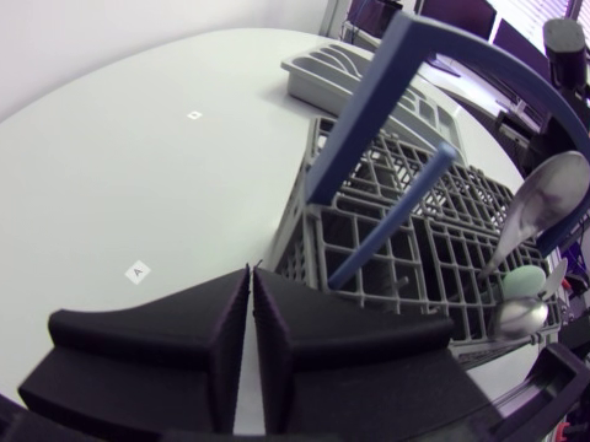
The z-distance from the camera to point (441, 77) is 102.4 centimetres.
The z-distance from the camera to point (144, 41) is 44.6 centimetres.
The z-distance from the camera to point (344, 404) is 3.4 centimetres.
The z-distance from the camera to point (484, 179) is 20.1 centimetres.
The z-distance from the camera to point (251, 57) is 52.1 centimetres.
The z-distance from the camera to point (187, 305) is 5.8 centimetres.
